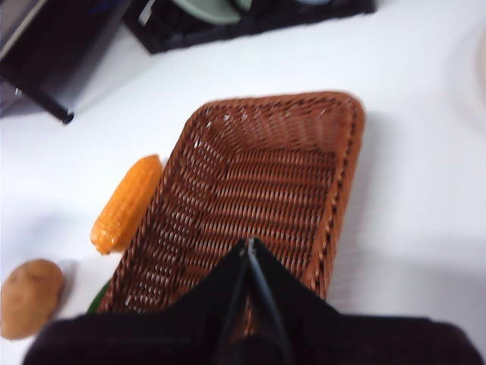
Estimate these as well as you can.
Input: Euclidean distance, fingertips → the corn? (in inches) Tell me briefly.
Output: Measured from the fingertips, the corn is 10.9 inches away.
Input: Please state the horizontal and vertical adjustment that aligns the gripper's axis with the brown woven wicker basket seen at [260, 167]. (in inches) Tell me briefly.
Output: It's 0.5 inches to the right and 1.9 inches down.
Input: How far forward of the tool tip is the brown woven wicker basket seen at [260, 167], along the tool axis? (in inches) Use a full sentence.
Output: The approach-axis offset between the TCP and the brown woven wicker basket is 9.6 inches.
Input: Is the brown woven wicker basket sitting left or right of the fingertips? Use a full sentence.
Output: For alignment with the brown woven wicker basket, the direction of travel is right.
